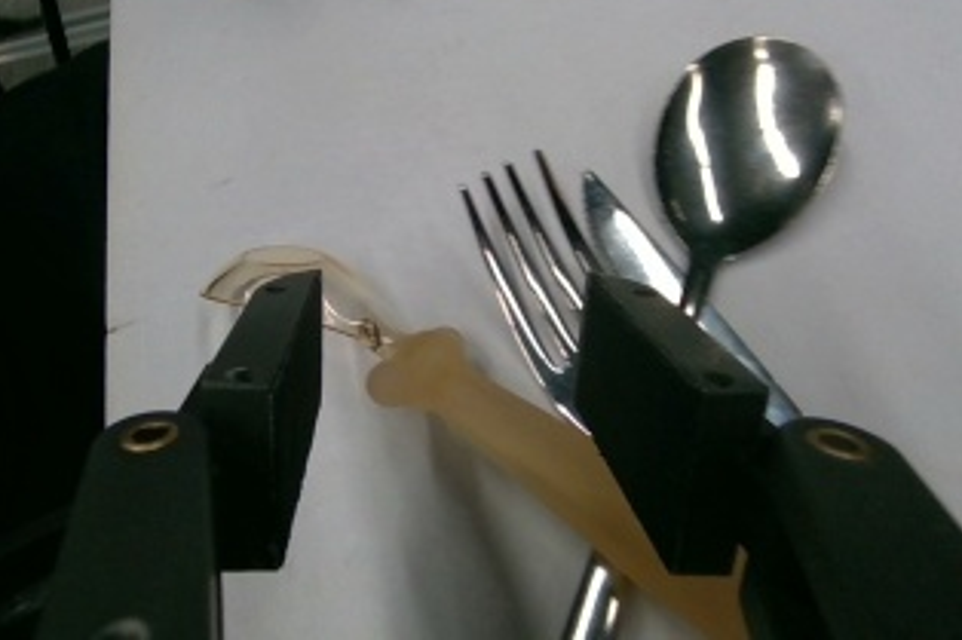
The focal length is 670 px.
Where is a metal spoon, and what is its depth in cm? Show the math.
Location: (742, 120)
Opposite edges: (669, 104), (788, 220)
Size in the image = sqrt((788 - 669)^2 + (220 - 104)^2) = 166 px
Physical size: about 3.5 cm
Depth = focal length * physical size / size in the image = 670 * 3.5 / 166 = 14.1 cm
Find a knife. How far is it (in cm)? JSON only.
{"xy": [638, 264], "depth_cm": 14.4}
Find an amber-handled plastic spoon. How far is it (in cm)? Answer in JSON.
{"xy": [503, 424], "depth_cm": 12.8}
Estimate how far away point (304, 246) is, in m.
0.158
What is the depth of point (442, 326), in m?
0.142
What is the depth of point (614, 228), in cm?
14.9
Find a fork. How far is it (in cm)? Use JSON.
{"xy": [525, 274], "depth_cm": 14.7}
